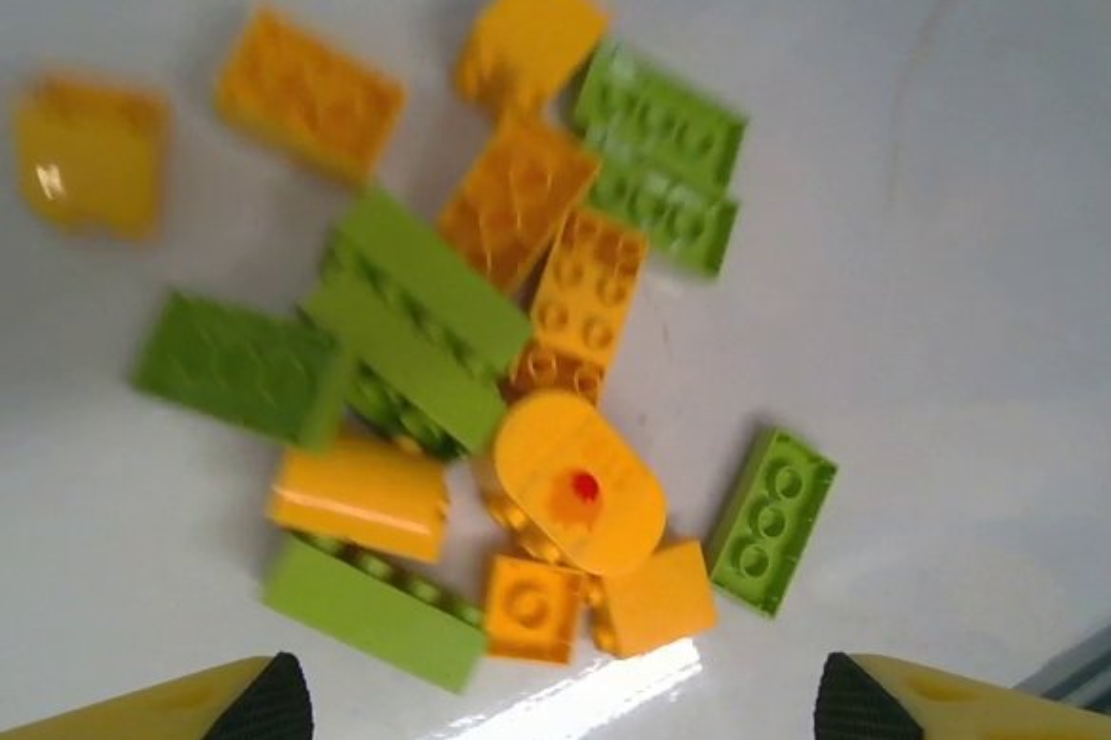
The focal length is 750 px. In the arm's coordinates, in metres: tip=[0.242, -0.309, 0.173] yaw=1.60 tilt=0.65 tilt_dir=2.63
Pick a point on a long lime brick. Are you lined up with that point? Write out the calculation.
Long lime brick: at (381, 609)
Spot straight below the gripper: (398, 581)
Gap right in the image: about -0.004 m
Gap up in the image: about -0.007 m
Image right, in the arm's axes = (cos(yaw), sin(yaw)) = (cos(1.60), sin(1.60)) = (-0.029, 1.000)
Image up, in the arm's axes = (-sin(yaw), cos(yaw)) = (-1.000, -0.029)
Move = gap right * image right + gap up * image up = -0.004 * (-0.029, 1.000) + (-0.007) * (-1.000, -0.029) = (0.007, -0.004) m
Goal = tip + move = (0.242, -0.309) + (0.007, -0.004) = (0.249, -0.313) m
Length of the move = sqrt(0.007^2 + (-0.004)^2) = 0.008 m
Lined up (within 0.02 m)? 0.008 < 0.02, so yes
